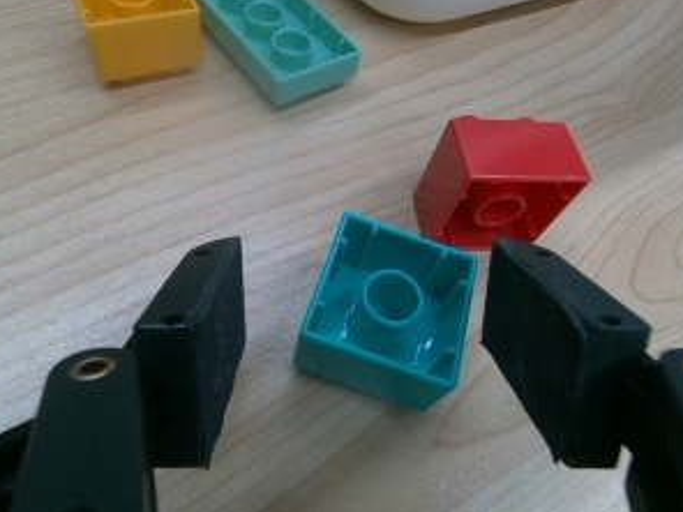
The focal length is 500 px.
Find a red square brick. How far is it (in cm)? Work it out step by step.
Pixel: (501, 181)
Edges: (421, 181), (583, 188)
Apparent span = sqrt((583 - 421)^2 + (188 - 181)^2) = 162 px
Real span ≈ 3.9 cm
Distance = focal length * real span / apparent span = 500 * 3.9 / 162 = 12.0 cm
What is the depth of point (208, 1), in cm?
16.1
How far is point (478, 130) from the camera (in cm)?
12.0
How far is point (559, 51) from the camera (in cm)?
19.7
